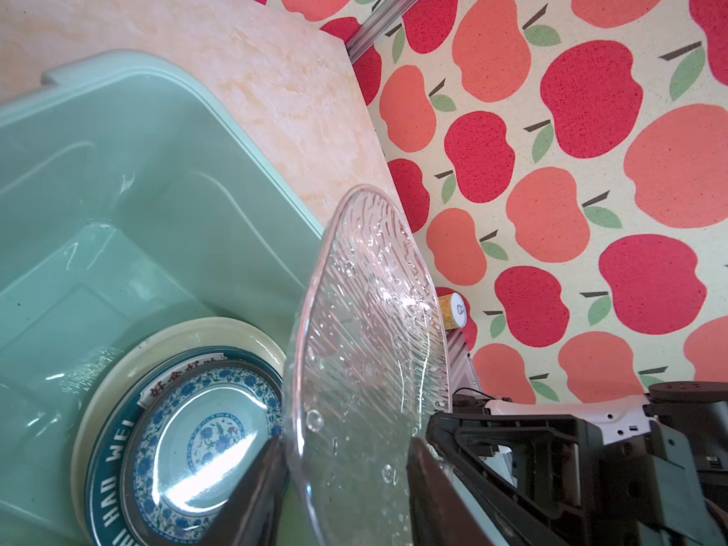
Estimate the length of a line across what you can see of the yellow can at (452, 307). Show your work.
Physical span ~ 7.3 cm
Opposite edges: (450, 294), (457, 328)
Span in pixels = sqrt((457 - 450)**2 + (328 - 294)**2) = 35 px
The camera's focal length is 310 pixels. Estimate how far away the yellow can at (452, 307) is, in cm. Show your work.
Distance from the camera = focal length * physical span / span in pixels = 310 * 7.3 / 35 = 64.7 cm
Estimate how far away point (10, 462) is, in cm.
22.9
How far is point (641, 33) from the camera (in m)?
0.512
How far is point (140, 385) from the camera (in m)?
0.256
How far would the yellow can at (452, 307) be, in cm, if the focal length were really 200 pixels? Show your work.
Distance from the camera = focal length * physical span / span in pixels = 200 * 7.3 / 35 = 41.7 cm
